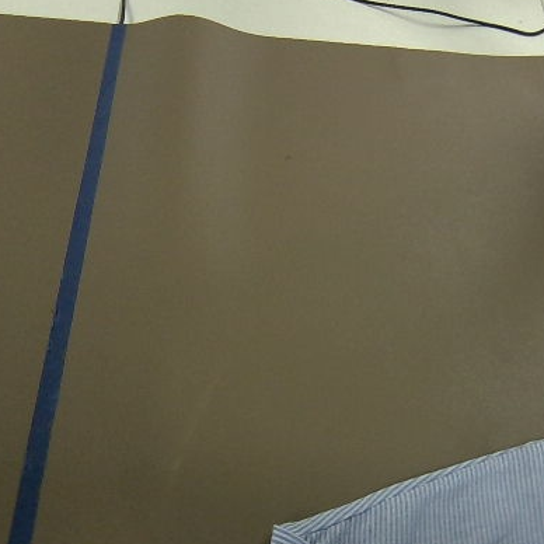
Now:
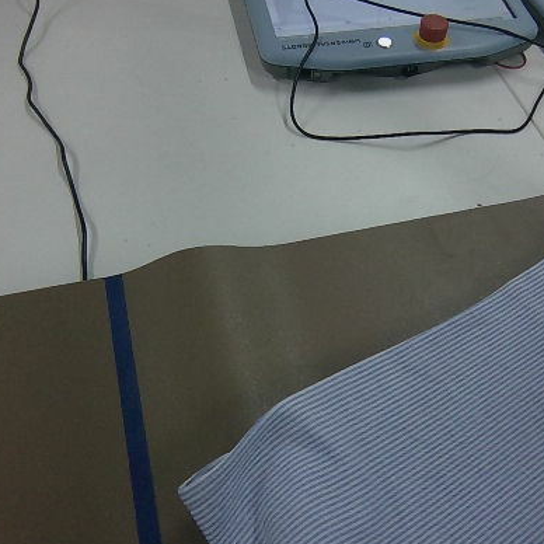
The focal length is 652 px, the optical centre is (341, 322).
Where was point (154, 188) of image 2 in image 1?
[193, 4]
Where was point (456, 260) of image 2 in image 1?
[405, 84]
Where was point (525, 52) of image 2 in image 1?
out of view
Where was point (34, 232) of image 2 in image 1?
[82, 13]
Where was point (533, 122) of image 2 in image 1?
out of view
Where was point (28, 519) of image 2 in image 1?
[3, 164]
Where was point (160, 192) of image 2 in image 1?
[196, 8]
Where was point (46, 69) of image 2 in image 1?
out of view
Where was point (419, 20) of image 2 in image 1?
out of view
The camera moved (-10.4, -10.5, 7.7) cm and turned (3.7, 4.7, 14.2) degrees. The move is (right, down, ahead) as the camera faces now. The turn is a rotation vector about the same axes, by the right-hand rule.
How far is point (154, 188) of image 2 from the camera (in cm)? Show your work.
Same point in image 1: (193, 4)
Lens distortion: small
Without the rotation = (193, 4) rotated by (-3.7, -4.7, -14.2) degrees = (72, 99)
Shift in y = 99 - 188 = -89 px
Pixels from centre = 99 - 322 = -223 px
Depth = (focal length * move down - pixels from centre * move ahead) / shift = (652 * (-10.5) - (-223) * 7.7) / (-89) = (-6846 - (-1717.1)) / (-89) = -5128.9 / (-89) = 57.6 cm
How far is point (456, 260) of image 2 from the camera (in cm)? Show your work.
Same point in image 1: (405, 84)
Lens distortion: small
Without the rotation = (405, 84) rotated by (-3.7, -4.7, -14.2) degrees = (297, 129)
Shift in x = 297 - 456 = -159 px
Pixels from centre = 297 - 341 = -44 px
Depth = (focal length * move right - pixels from centre * move ahead) / shift = (652 * (-10.4) - (-44) * 7.7) / (-159) = (-6780.8 - (-338.8)) / (-159) = -6442 / (-159) = 40.5 cm
